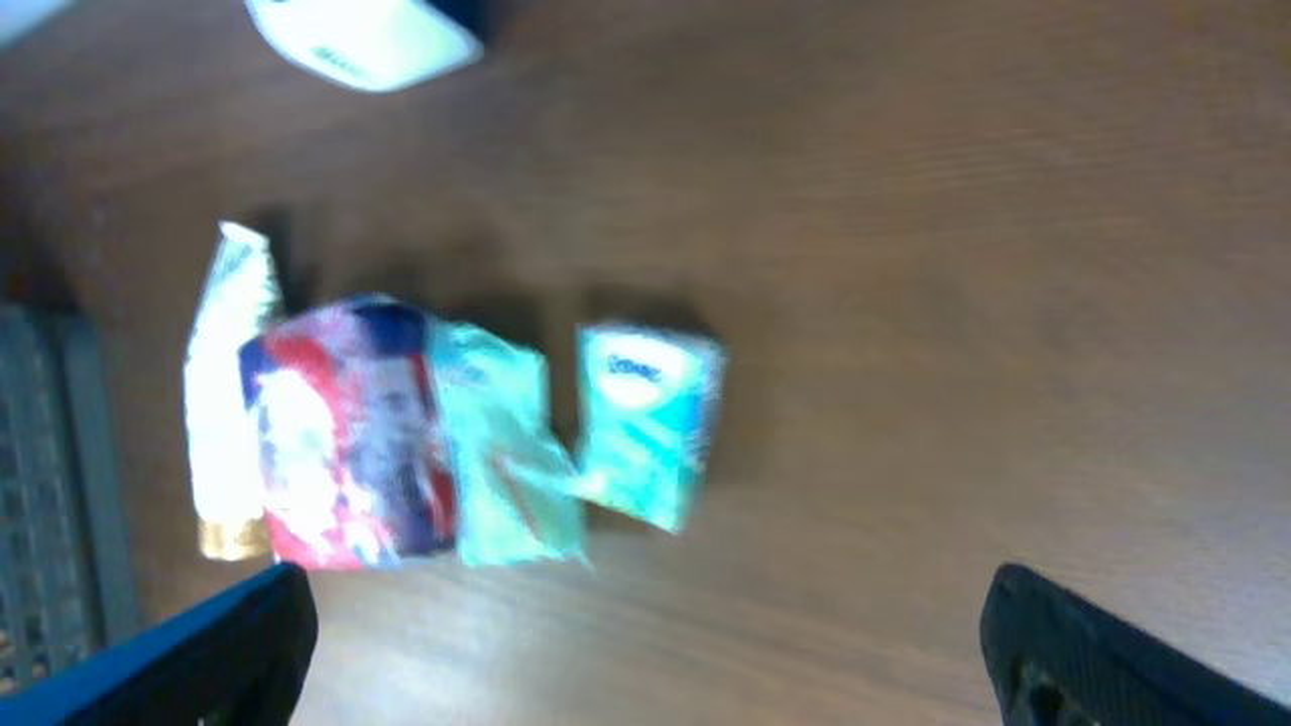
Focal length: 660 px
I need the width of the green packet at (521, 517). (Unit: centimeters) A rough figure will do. I'd say 5 centimeters.
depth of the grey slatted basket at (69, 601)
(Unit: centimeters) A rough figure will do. It's roughly 57 centimeters from the lens.
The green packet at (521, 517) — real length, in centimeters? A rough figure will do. 11 centimeters, roughly.
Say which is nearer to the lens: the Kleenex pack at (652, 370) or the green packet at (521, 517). That's the Kleenex pack.
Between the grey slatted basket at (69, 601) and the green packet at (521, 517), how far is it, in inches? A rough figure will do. That's roughly 21 inches.
